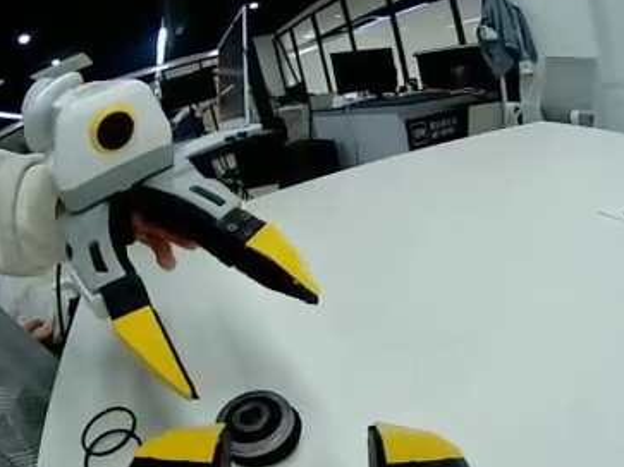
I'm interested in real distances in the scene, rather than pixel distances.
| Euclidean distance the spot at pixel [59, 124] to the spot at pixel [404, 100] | 2.02 metres |
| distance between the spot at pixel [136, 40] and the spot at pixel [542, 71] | 4.30 metres |
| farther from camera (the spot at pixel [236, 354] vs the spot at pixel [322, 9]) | The spot at pixel [322, 9] |
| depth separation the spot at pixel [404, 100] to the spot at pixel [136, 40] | 1.76 metres |
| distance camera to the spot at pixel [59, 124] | 0.15 metres |
